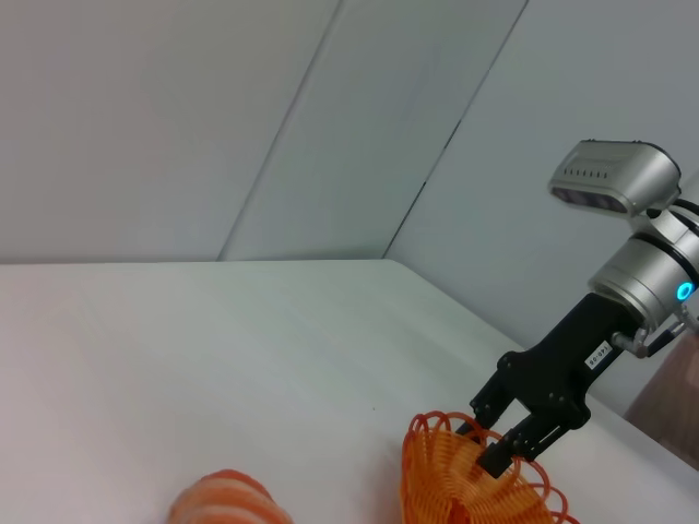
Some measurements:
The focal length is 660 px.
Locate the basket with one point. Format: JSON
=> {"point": [459, 492]}
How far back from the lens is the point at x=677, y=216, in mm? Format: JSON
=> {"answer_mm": 420}
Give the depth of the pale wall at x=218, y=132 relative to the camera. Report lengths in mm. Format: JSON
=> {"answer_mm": 550}
